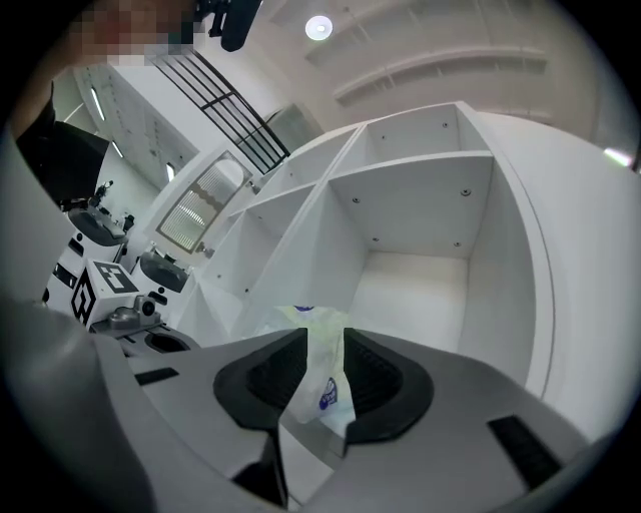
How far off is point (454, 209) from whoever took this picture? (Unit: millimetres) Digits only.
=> 192
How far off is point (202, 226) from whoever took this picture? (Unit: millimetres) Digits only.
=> 639
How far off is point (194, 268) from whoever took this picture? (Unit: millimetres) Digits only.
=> 604
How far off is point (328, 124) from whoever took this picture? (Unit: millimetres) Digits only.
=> 2845
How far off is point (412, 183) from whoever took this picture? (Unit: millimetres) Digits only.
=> 198
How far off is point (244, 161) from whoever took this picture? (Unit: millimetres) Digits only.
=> 750
